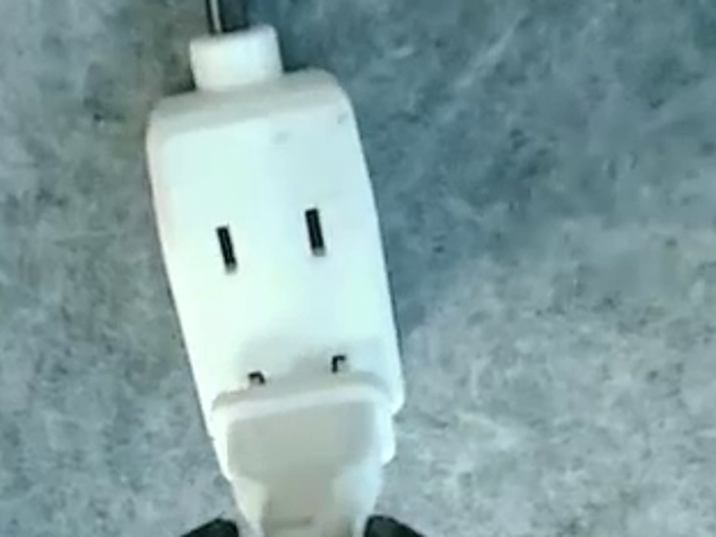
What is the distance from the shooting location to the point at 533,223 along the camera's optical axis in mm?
168

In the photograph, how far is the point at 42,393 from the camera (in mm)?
163

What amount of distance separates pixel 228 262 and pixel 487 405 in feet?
0.183

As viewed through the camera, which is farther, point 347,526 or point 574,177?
point 574,177

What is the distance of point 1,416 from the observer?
0.534 feet

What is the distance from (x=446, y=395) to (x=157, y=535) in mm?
55

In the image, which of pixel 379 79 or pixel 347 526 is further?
pixel 379 79

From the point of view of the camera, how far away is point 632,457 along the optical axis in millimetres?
183

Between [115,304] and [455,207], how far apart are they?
0.182ft

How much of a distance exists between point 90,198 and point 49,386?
3.1 centimetres

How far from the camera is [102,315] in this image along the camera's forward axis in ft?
0.528

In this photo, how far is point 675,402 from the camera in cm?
18.1

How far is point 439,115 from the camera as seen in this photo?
16.1cm

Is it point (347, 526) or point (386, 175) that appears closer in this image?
point (347, 526)

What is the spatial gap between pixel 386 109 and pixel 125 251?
45 millimetres

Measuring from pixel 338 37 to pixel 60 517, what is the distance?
90mm

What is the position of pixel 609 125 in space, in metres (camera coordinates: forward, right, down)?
(0.165, 0.039, -0.022)

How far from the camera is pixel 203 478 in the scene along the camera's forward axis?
0.171 m

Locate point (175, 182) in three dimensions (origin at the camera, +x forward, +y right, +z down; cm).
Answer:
(14.3, -2.5, -1.2)

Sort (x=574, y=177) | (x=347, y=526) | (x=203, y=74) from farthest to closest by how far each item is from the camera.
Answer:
(x=574, y=177)
(x=203, y=74)
(x=347, y=526)

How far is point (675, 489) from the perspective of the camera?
0.186 m

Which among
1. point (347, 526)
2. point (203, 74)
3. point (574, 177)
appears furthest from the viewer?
point (574, 177)

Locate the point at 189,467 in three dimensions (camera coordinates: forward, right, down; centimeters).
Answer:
(17.0, -2.8, 3.3)
